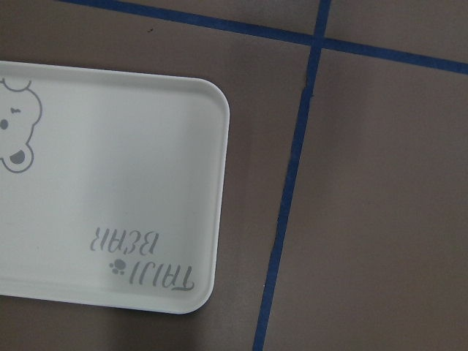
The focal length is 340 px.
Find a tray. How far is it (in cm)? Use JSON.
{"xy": [112, 156], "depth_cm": 33.0}
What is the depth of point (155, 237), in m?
0.332
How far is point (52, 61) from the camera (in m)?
0.327
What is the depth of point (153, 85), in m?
0.324
